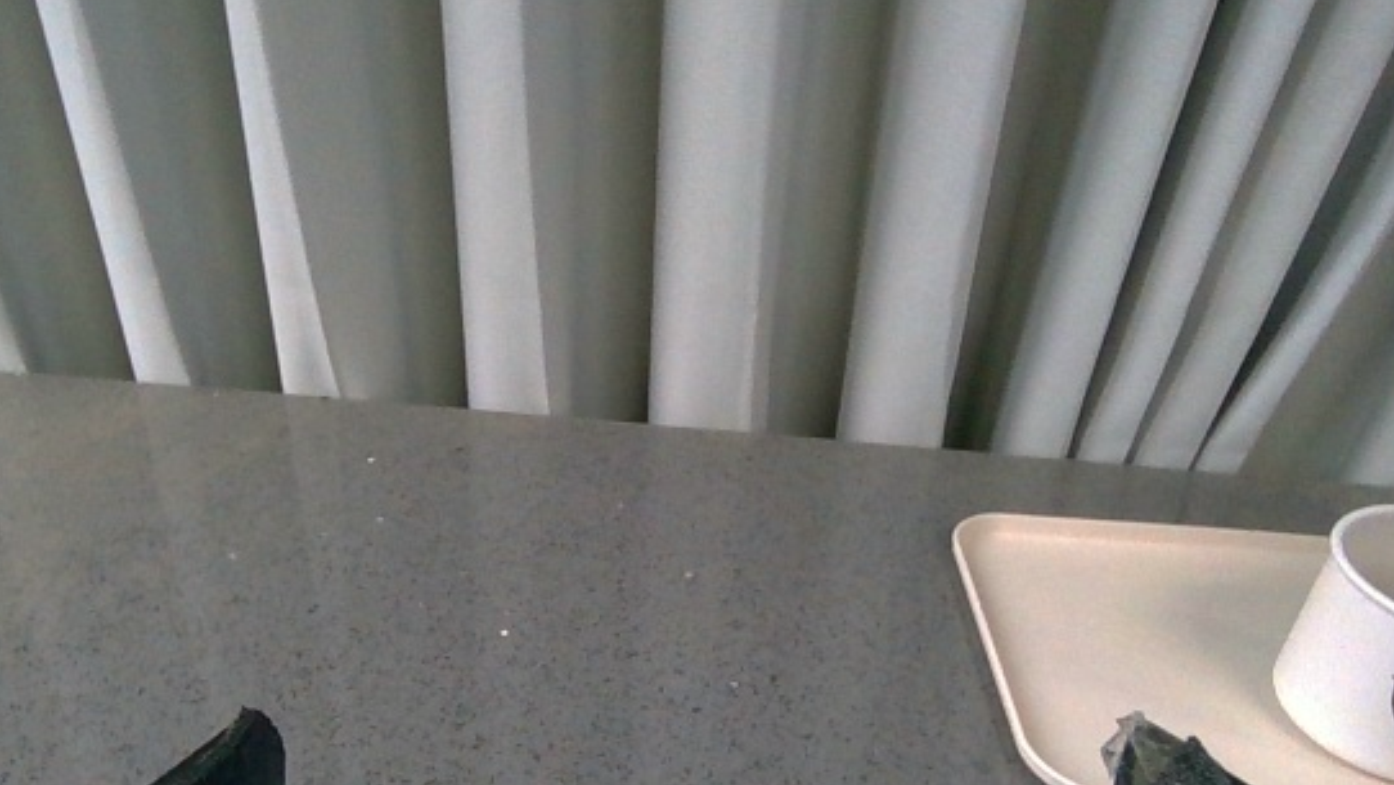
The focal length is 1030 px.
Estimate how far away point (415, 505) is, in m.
0.61
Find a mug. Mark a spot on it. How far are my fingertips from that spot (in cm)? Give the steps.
Where the fingertips would meet: pixel (687, 751), depth ≈ 10.2 cm
Mug: pixel (1351, 660), depth ≈ 40.2 cm
Forward = object depth − fingertip depth = 40.2 − 10.2 = 30.0 cm
Right of the fingertips ≈ 29.0 cm
Down from the fingertips ≈ 2.8 cm
Distance = √(forward² + right² + down²) = √(30.0² + 29.0² + 2.8²) = 41.8 cm
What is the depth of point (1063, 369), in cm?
64.5
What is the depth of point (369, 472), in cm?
64.3
